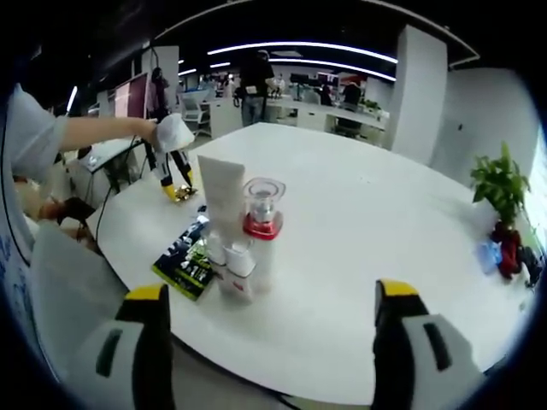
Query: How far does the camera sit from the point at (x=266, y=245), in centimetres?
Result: 18.3 cm
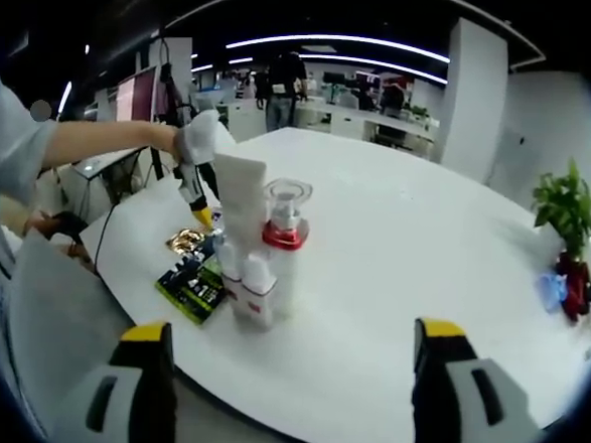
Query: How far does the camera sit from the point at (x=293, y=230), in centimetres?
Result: 18.2 cm
